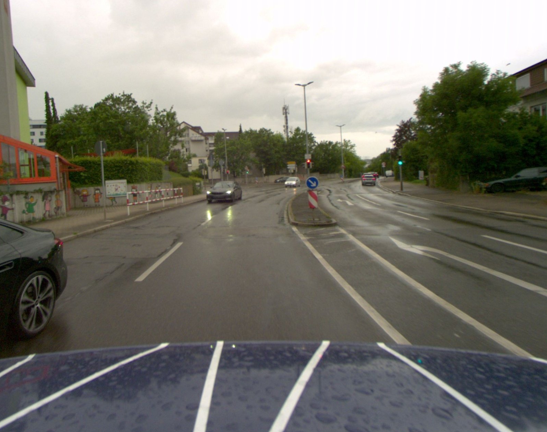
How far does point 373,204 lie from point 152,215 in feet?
37.4

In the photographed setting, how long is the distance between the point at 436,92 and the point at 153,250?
860 inches

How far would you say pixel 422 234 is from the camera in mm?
9333

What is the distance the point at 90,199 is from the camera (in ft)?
59.2

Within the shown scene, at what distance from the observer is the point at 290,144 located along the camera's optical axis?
79098 millimetres

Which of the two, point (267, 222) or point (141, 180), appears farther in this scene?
point (141, 180)

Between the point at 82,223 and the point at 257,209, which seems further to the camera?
the point at 257,209

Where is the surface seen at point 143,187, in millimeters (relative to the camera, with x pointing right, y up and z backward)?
(-8854, 1859, -19656)

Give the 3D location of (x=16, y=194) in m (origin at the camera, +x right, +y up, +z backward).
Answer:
(-10.62, 0.80, -11.23)

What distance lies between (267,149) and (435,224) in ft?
220

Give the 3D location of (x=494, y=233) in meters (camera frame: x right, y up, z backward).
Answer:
(5.62, -0.39, -9.46)

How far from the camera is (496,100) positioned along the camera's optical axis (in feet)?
67.5

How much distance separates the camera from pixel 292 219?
11.4 meters

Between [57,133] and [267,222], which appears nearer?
[267,222]

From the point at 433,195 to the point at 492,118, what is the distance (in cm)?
648

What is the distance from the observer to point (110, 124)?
36.9m

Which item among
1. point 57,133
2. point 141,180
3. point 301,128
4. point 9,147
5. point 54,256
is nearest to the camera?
point 54,256

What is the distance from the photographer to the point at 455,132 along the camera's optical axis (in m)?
20.9

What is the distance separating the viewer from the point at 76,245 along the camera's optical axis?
7739 mm

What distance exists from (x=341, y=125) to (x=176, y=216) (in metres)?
49.1

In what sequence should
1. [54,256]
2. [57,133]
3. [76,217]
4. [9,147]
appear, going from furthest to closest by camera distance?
[57,133] → [76,217] → [9,147] → [54,256]

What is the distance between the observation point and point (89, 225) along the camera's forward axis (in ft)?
35.0

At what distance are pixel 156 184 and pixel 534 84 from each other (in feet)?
95.1
